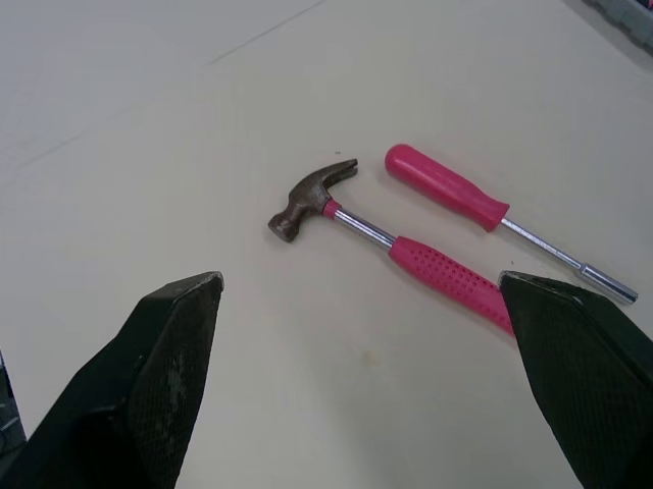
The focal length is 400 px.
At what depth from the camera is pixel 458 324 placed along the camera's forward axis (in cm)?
25.0

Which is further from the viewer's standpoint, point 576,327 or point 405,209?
point 405,209

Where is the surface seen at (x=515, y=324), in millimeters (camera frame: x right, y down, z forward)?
(44, 19, 95)

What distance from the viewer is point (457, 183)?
0.255 metres

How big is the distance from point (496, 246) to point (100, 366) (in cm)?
25.1

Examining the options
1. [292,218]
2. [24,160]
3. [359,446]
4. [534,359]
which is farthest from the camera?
[24,160]

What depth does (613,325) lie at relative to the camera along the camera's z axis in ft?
0.218

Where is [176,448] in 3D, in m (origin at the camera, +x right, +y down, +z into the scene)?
(-0.027, 0.036, 0.069)

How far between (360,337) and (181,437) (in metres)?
0.188

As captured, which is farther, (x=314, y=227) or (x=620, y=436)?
(x=314, y=227)

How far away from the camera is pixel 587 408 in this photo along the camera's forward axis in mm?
68

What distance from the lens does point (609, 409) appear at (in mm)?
63

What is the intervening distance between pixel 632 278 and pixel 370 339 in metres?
0.166

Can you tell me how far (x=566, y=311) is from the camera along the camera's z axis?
0.242 ft

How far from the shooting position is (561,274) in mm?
253

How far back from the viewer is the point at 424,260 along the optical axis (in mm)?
240

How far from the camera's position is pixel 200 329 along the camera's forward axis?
3.27 inches

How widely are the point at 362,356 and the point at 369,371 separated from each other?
0.010 m

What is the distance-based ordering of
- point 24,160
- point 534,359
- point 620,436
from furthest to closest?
point 24,160 → point 534,359 → point 620,436

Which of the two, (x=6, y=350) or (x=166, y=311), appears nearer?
(x=166, y=311)

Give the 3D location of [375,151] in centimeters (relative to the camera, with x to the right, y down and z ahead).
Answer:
(3.4, -6.9, 29.6)

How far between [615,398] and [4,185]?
428 millimetres

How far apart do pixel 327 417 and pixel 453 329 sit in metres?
0.093
